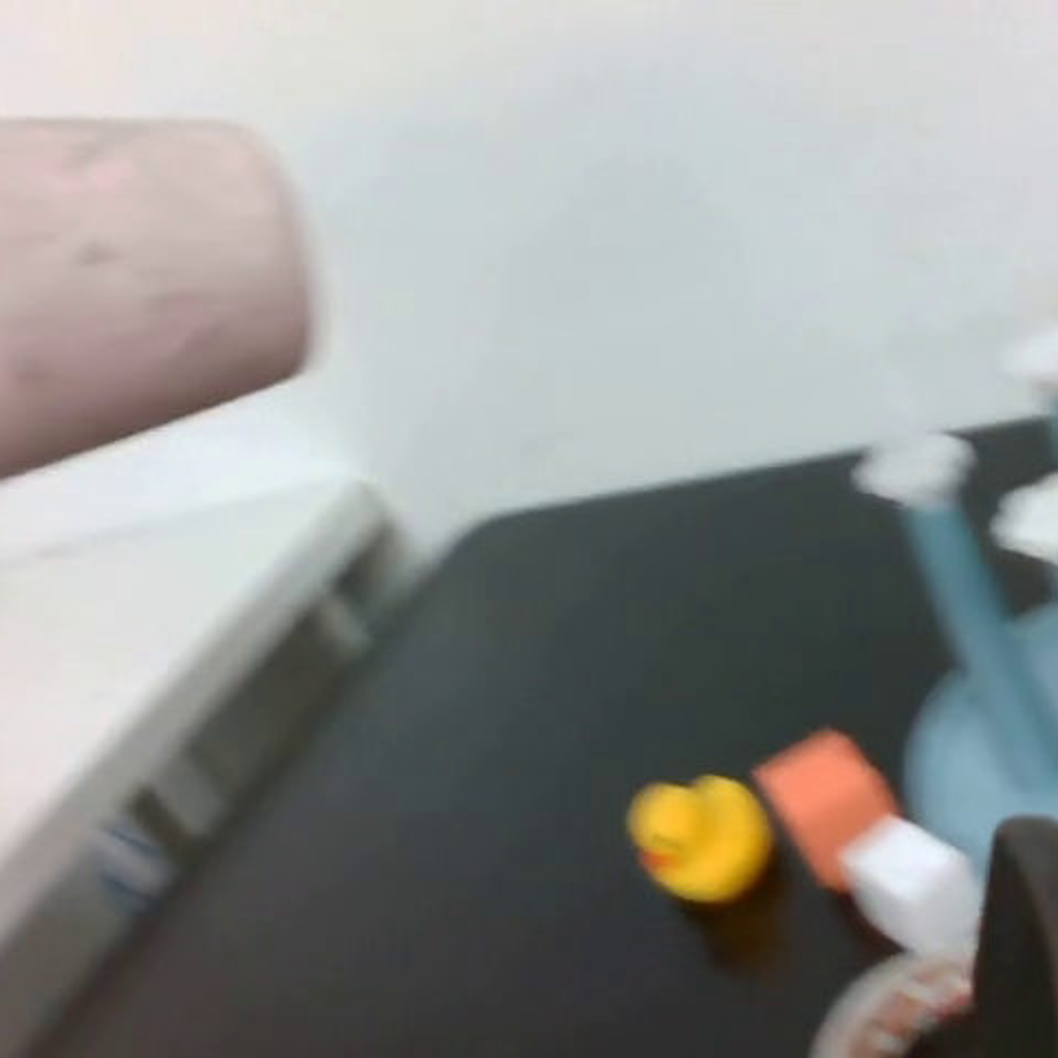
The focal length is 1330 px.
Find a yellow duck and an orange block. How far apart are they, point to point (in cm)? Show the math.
Yellow duck: at (699, 838), depth ≈ 49.4 cm
Orange block: at (821, 790), depth ≈ 46.9 cm
Difference in the image plane ≈ 4.6 cm
Depth difference = 49.4 - 46.9 = 2.5 cm
Total distance = sqrt(difference in the image plane^2 + depth difference^2) = sqrt(4.6^2 + 2.5^2) = 5.2 cm
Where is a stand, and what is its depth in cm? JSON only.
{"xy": [1041, 730], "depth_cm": 45.5}
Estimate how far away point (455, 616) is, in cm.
83.0
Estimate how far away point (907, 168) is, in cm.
66.6
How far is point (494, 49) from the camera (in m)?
0.74
